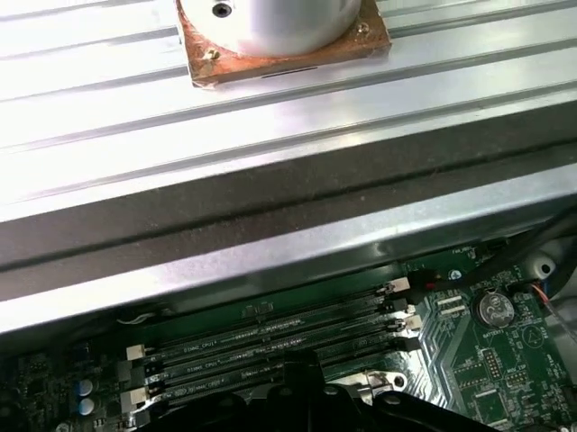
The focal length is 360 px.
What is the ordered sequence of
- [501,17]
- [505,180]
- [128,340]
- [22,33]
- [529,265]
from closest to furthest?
[505,180] → [128,340] → [529,265] → [22,33] → [501,17]

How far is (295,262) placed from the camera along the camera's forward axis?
0.062 metres

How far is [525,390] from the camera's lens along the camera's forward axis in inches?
7.70

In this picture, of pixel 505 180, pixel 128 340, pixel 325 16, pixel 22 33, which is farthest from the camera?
pixel 22 33

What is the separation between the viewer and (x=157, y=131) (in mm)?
257

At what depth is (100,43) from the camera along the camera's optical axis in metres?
0.276

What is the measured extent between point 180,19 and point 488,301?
0.293 meters

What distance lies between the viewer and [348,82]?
0.275 metres

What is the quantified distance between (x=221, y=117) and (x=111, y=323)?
0.158m

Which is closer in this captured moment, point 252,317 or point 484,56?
point 252,317

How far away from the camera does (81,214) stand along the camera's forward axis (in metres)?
0.060

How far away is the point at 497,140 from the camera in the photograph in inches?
2.67

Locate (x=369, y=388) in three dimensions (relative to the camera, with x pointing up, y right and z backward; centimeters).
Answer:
(-9.0, 4.3, -18.9)

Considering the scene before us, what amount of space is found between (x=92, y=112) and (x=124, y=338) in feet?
0.545

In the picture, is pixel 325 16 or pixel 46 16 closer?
pixel 325 16

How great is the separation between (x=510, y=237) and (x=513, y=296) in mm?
36

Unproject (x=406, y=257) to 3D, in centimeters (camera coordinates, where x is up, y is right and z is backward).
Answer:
(-2.2, 7.0, -21.3)

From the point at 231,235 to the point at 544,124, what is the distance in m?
0.065

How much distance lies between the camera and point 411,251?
201mm

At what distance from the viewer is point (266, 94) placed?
0.882ft

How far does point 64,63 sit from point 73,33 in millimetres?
29

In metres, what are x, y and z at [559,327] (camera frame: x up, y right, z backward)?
(-0.064, 0.162, -0.211)
